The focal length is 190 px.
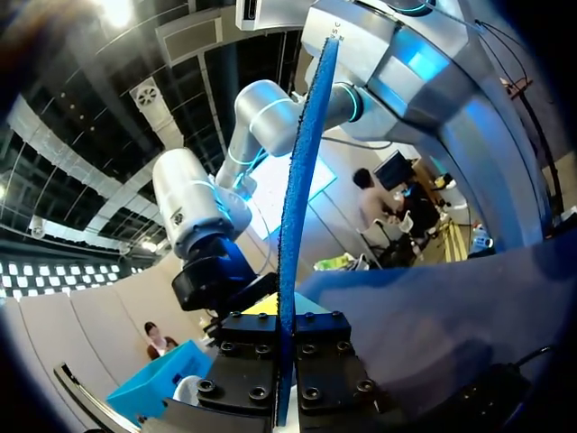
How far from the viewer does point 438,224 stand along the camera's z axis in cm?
177.4

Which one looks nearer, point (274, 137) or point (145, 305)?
point (274, 137)

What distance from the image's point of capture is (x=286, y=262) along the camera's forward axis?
7.9 centimetres

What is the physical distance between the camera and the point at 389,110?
378mm

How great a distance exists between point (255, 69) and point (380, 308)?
16.801ft

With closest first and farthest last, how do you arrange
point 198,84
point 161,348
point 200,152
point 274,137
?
point 274,137, point 161,348, point 198,84, point 200,152

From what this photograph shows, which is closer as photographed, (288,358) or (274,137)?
(288,358)

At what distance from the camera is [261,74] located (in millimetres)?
3737

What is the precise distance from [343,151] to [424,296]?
255.1 centimetres

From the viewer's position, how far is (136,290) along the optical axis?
5.942 feet

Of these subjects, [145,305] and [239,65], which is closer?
[145,305]

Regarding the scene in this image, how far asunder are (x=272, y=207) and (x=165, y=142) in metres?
3.50

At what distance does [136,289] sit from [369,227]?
2.95 m

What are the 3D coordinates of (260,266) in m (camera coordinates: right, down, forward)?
(-0.328, 0.553, 2.268)

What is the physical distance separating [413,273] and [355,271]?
28.4 centimetres

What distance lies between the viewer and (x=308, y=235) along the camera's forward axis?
2.16m

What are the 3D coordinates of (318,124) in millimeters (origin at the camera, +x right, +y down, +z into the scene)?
(13, -40, 71)

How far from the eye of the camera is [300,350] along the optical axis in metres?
0.07

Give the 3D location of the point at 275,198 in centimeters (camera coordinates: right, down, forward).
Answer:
(-12.2, -24.4, 200.0)

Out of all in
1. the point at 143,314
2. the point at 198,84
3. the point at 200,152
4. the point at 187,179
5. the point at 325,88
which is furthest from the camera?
the point at 200,152

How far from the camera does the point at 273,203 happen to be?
2016 mm

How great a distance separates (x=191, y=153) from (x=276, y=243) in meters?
1.93

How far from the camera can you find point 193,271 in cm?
15.2
